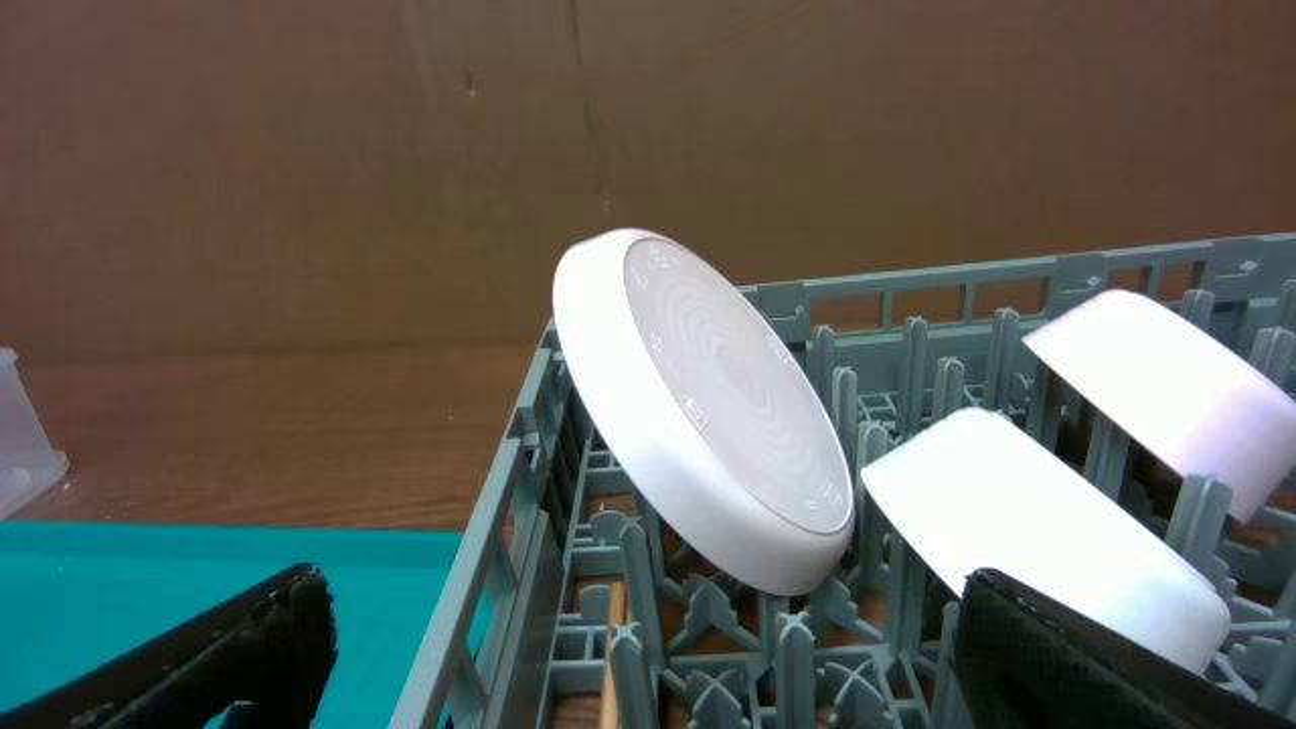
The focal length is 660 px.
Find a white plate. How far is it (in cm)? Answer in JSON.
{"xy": [709, 416], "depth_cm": 23.9}
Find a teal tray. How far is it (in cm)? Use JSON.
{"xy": [106, 584], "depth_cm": 39.5}
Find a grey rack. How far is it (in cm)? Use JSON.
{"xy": [906, 371], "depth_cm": 41.6}
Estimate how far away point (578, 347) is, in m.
0.230
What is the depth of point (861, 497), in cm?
30.6
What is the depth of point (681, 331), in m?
0.264
